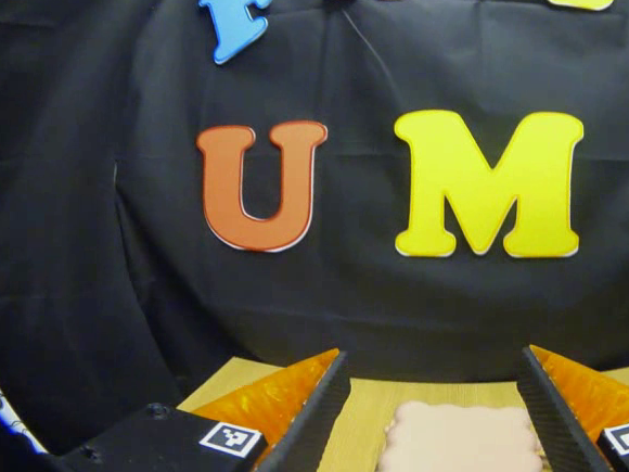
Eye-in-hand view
camera-to-black cloth wall at pixel <445, 74> distance (meters): 0.511
the point at <475, 260> camera depth (meters): 0.556
Euclidean the black cloth wall at pixel <445, 74>–the point at <562, 268> (meters): 0.461
Distance (the point at <410, 259>, the point at <475, 260>) (meters): 0.118
the point at <356, 21> depth (from camera) (meters): 0.553
point-to-point distance the point at <356, 21>–the point at <607, 243> (meters): 0.695
